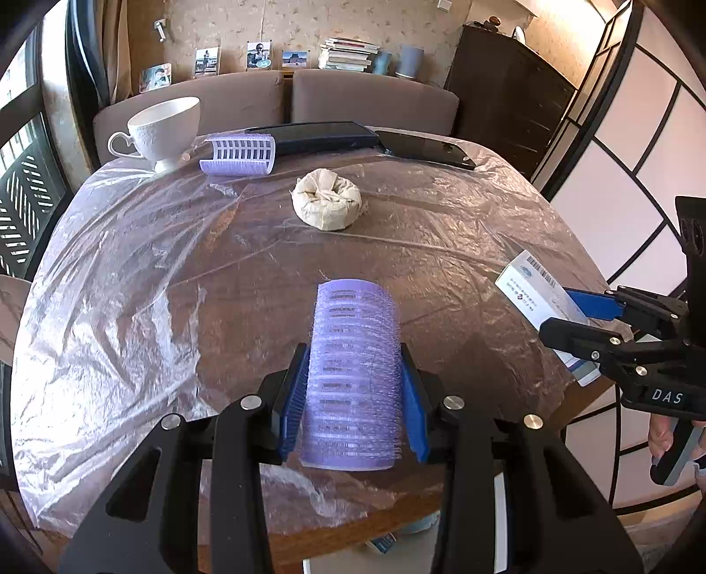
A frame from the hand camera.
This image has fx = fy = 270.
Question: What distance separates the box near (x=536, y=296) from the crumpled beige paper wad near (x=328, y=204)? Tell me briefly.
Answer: 0.156 meters or so.

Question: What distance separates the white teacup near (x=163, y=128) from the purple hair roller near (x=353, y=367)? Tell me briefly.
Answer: 0.267 meters or so.

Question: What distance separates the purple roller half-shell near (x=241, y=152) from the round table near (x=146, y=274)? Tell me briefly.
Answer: 0.142 meters or so.

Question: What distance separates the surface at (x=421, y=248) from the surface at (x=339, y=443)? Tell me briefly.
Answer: 0.175 meters or so.

